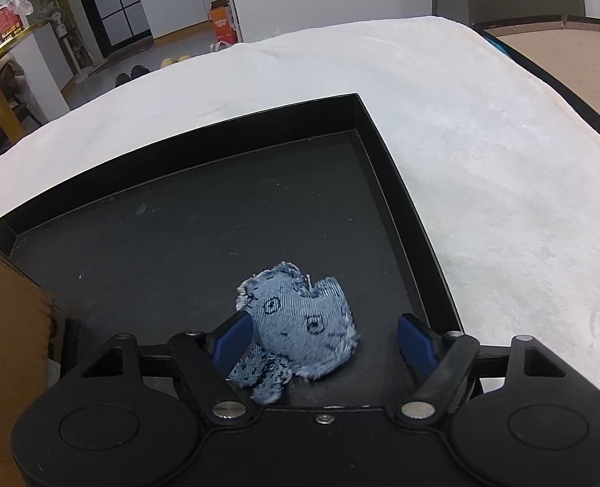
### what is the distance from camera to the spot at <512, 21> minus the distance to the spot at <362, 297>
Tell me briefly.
Relative to the spot at <362, 297>, the spot at <512, 21> is further back by 7.5 inches.

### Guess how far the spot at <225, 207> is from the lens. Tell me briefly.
The spot at <225, 207> appears at a camera distance of 8.5 inches.

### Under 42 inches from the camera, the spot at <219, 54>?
yes

